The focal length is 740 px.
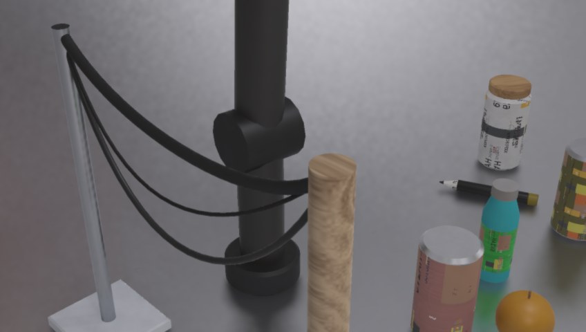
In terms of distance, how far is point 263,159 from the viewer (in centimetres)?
79.0

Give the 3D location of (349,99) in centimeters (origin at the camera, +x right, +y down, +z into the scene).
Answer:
(10.2, -12.1, 135.1)

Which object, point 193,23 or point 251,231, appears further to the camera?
point 193,23

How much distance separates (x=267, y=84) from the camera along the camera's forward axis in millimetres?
754

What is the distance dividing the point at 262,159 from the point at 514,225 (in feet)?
1.005

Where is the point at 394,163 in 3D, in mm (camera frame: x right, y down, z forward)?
(158, -4, 1148)

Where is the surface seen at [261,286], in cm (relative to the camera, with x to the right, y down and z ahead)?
(-3.7, 14.0, 86.5)

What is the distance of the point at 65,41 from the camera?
65.1cm

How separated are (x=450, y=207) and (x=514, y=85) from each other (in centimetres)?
20.5

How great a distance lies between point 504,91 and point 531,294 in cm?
36.7

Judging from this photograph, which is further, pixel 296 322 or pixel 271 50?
pixel 296 322

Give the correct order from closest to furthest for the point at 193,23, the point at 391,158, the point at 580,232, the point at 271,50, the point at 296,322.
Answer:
the point at 271,50
the point at 296,322
the point at 580,232
the point at 391,158
the point at 193,23

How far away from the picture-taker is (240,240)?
0.881 metres

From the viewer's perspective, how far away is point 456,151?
118.0cm

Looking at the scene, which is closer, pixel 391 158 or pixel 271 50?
pixel 271 50

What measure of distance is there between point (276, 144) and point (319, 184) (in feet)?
1.138

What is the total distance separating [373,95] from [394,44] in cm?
26.7

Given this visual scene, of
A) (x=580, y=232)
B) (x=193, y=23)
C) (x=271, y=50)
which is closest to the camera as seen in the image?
(x=271, y=50)

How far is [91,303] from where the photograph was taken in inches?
33.20

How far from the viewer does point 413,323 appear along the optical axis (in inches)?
31.87

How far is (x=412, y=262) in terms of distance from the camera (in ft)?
3.059

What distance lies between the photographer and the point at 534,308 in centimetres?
77.5

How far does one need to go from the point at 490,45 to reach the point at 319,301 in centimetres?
121.1
